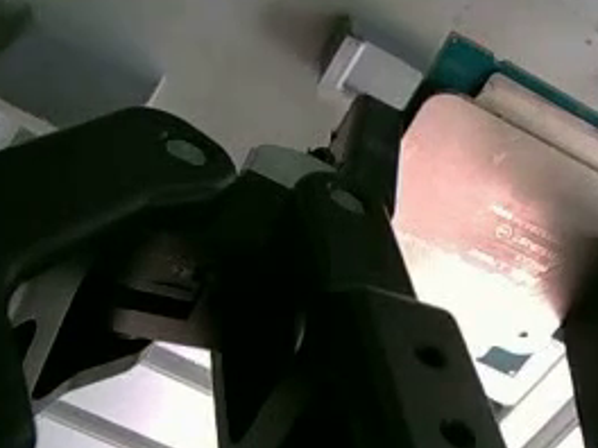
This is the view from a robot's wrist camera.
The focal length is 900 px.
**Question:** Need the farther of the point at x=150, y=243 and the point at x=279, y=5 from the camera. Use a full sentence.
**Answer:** Checking the point at x=150, y=243 against the point at x=279, y=5, the farther from the camera turns out to be the point at x=279, y=5.

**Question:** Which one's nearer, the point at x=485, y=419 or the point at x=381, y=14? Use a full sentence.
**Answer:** For the point at x=485, y=419 versus the point at x=381, y=14, closer to the camera is the point at x=485, y=419.

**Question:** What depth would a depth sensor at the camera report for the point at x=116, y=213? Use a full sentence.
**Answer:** The distance from the camera to the point at x=116, y=213 comes out to 3.8 in.

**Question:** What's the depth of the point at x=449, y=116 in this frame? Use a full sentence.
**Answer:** The depth of the point at x=449, y=116 is 5.2 in.

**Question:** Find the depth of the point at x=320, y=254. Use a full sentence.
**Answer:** Measured from the camera, the point at x=320, y=254 is 3.9 in away.

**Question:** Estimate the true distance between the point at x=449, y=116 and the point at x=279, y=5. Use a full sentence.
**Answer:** The segment joining the point at x=449, y=116 and the point at x=279, y=5 has a length of 4.0 in.

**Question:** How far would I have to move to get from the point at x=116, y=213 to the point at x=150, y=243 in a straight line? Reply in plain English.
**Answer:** Straight-line distance, the point at x=116, y=213 to the point at x=150, y=243: 0.3 in.

